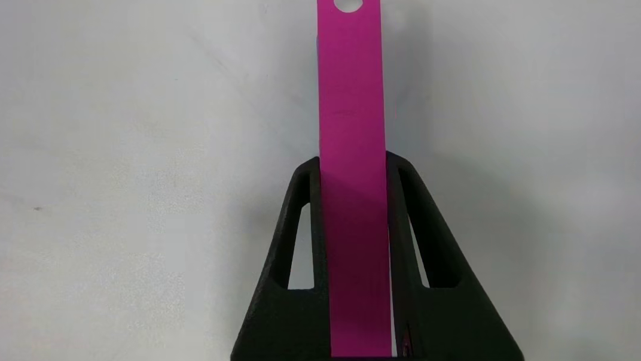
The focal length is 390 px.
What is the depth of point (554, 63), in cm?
14.2
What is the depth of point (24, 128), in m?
0.15
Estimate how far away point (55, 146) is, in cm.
14.5
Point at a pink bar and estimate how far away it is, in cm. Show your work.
Position in the image: (349, 41)
Edges: (320, 165), (385, 163)
Size in pixels = sqrt((385 - 320)^2 + (165 - 163)^2) = 65 px
Physical size ≈ 1.9 cm
Depth = focal length * physical size / size in pixels = 390 * 1.9 / 65 = 11.4 cm
